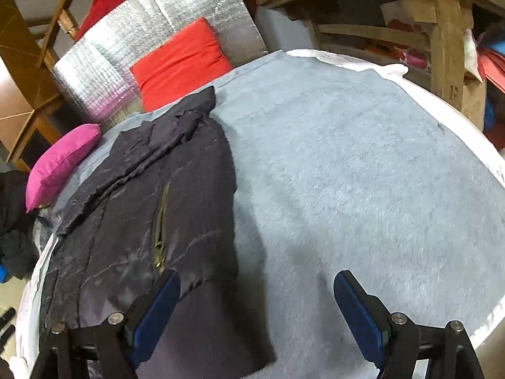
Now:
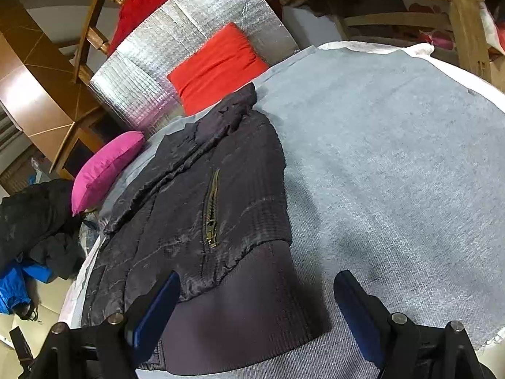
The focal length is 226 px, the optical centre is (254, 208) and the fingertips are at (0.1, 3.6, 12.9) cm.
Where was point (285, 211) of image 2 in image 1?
[232, 243]
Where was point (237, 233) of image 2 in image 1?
[184, 263]
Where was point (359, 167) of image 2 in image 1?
[311, 200]
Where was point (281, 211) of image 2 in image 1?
[229, 244]
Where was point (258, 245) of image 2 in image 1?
[204, 282]
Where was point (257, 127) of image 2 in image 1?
[211, 142]
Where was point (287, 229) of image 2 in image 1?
[233, 264]
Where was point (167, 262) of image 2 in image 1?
[117, 283]
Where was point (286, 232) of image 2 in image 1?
[232, 268]
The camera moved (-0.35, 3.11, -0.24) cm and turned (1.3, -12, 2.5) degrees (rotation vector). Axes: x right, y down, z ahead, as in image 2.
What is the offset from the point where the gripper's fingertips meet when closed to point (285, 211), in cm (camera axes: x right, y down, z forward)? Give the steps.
Same point in image 1: (232, 243)
Lens distortion: small
Corrected for the turn = (232, 243) rotated by (-1.3, 12, -2.5) degrees = (281, 248)
Shift in y = 248 - 211 = 37 px
Pixels from centre = 248 - 208 = 40 px
Depth = (focal length × move down - pixels from centre × move ahead) / shift = (226 × 3.11 - 40 × (-0.24)) / 37 = (702.86 - (-9.6)) / 37 = 712.46 / 37 = 19.3 cm
Right of the camera = (x - centre x) × depth / focal length = (285 - 254) × 19.3 / 226 = 2.6 cm
Down from the camera = (y - centre y) × depth / focal length = (211 - 208) × 19.3 / 226 = 0.3 cm
Offset = (right, down, depth) - fingertips = (2.6, 0.3, 19.3) - (0.1, 3.6, 12.9) = (2.5, -3.3, 6.4) cm
Would the fingertips close on that exact spot? no
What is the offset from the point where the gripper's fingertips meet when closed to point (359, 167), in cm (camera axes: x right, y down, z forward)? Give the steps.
Same point in image 1: (311, 200)
Lens distortion: too large to triangulate
Depth by eye ≈ 18.6 cm
Right of the camera ≈ 9.5 cm
Down from the camera ≈ -3.7 cm
Offset = (right, down, depth) - fingertips = (9.5, -3.7, 18.6) - (0.1, 3.6, 12.9) = (9.4, -7.3, 5.7) cm
Would the fingertips close on that exact spot? no
